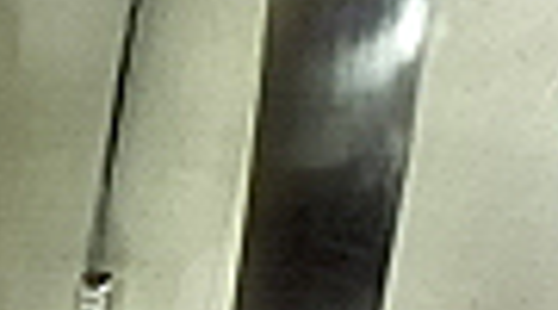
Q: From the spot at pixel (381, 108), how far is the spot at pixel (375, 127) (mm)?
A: 6mm
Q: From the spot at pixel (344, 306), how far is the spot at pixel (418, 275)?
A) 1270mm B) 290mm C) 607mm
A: C
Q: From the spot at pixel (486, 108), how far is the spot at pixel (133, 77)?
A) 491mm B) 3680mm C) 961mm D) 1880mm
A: A
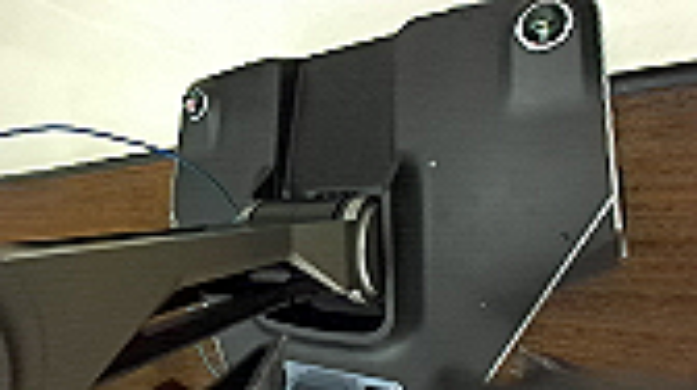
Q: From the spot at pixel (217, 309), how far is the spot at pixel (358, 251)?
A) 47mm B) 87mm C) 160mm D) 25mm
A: C
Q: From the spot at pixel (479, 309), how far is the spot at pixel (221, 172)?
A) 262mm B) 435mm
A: B
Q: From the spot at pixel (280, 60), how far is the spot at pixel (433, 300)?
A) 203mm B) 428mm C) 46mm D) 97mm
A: B
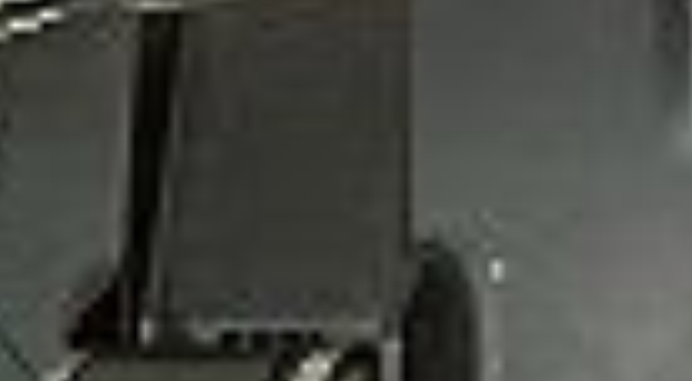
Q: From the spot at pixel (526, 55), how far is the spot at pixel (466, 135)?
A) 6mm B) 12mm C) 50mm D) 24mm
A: C
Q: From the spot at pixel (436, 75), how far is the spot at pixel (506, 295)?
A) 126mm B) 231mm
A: A
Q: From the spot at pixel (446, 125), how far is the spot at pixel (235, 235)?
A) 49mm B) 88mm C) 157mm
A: C
